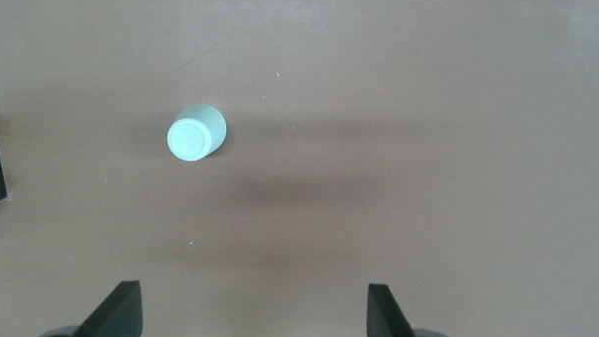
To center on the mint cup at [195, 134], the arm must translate left.
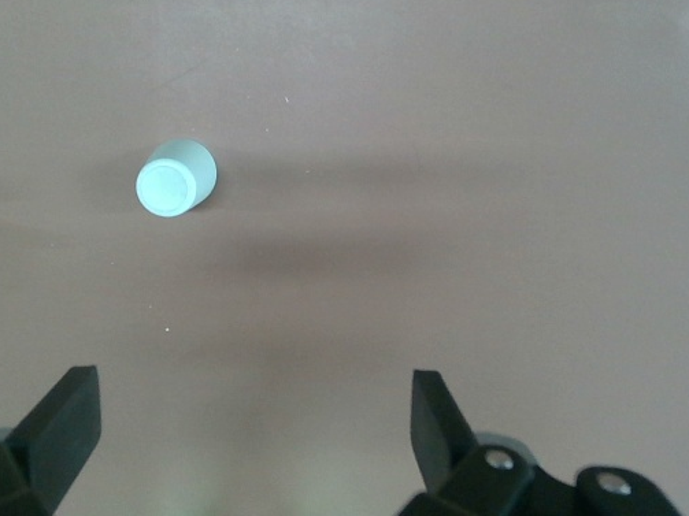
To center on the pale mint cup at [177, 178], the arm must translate left.
